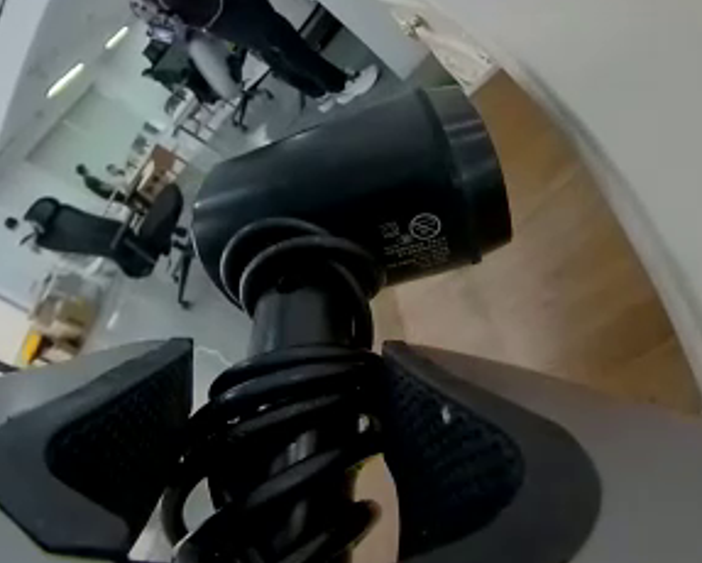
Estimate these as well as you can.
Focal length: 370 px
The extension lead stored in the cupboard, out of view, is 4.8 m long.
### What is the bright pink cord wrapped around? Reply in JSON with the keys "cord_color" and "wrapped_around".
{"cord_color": "black, not bright pink", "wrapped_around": "the handle of the hair dryer"}

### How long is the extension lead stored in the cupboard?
The extension lead is 4.8 m long.

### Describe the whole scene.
A black hair dryer with its cord wound around the handle is between the two dark jaws of a gripper. Behind it is a bright office-like room with desks, black office chairs and ceiling lights, and a person in dark trousers stands near the top. A wood-look surface is visible on the right.

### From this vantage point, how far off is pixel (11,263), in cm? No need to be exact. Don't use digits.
Three hundred fifty-one centimetres.

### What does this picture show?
It shows a close view of a black hair dryer between gripper jaws, with an office-like room in the background.

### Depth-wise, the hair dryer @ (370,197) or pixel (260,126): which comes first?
The hair dryer @ (370,197).

